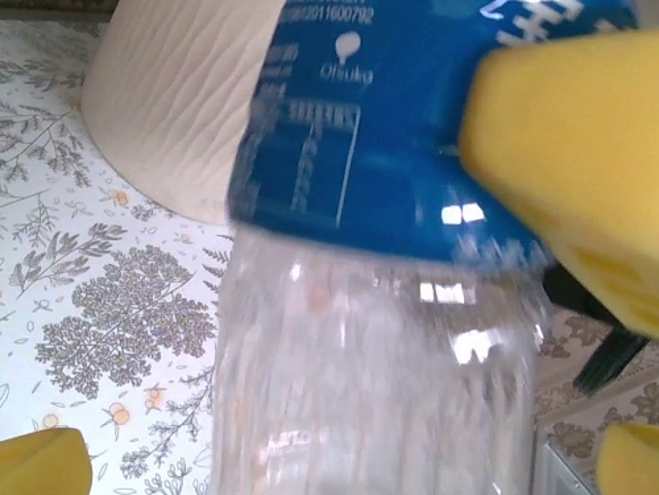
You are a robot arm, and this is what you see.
I want to know how far the point at column 36, row 428 is from the camera.
[1] 166 millimetres
[2] 50 millimetres
[3] 92 millimetres
[4] 301 millimetres
Answer:
4
Tell me the distance from the camera to the point at column 8, row 326.
[1] 504 millimetres
[2] 325 millimetres
[3] 784 millimetres
Answer:
2
Give the depth of the point at column 608, row 449 relative to the camera.
[1] 14 millimetres
[2] 27 millimetres
[3] 91 millimetres
[4] 49 millimetres
Answer:
3
What's the z-distance of the point at column 81, row 473 from the camera?
[1] 22 millimetres
[2] 186 millimetres
[3] 44 millimetres
[4] 91 millimetres
Answer:
4
From this vantage point, how far off is the point at column 405, row 114?
[1] 79 millimetres
[2] 187 millimetres
[3] 122 millimetres
[4] 288 millimetres
Answer:
1
What's the z-distance of the point at column 124, row 38 from the camera?
[1] 199 millimetres
[2] 288 millimetres
[3] 417 millimetres
Answer:
3
